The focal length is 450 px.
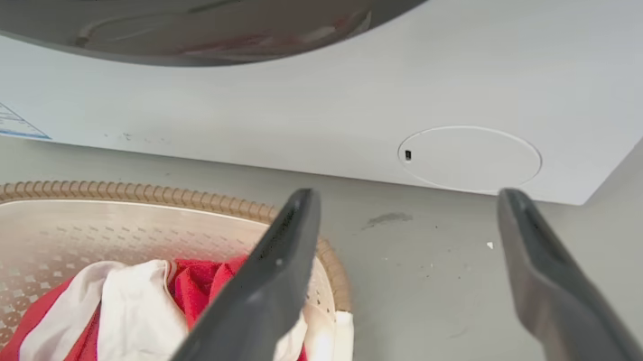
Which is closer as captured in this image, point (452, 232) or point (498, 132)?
point (498, 132)

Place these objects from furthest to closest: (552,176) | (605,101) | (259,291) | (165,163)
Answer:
(165,163), (552,176), (605,101), (259,291)

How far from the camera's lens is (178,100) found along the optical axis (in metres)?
0.38

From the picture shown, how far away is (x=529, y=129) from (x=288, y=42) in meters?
0.18

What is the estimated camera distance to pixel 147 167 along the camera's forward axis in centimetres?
51.8

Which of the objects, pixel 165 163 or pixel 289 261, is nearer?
pixel 289 261

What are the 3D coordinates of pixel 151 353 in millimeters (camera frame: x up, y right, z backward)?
(-127, -123, -351)

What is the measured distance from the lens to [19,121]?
504 mm

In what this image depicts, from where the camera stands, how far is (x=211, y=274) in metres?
0.37

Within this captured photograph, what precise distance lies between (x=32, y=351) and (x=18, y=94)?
0.23 meters

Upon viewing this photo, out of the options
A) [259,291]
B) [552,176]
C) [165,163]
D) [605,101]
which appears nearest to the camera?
[259,291]

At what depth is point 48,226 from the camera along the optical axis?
37.1 centimetres

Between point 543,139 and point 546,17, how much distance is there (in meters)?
0.11

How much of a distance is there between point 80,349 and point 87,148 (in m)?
0.26

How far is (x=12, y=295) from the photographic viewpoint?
388mm

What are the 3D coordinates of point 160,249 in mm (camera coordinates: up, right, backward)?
(-54, -125, -377)

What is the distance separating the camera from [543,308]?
0.261 ft

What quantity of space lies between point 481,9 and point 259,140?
0.24m

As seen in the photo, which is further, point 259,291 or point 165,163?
point 165,163

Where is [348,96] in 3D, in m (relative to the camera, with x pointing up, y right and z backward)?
(0.060, 0.019, -0.317)

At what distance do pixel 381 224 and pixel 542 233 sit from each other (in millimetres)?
346

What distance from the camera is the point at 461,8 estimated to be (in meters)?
0.22

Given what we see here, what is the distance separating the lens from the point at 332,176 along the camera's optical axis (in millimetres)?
472
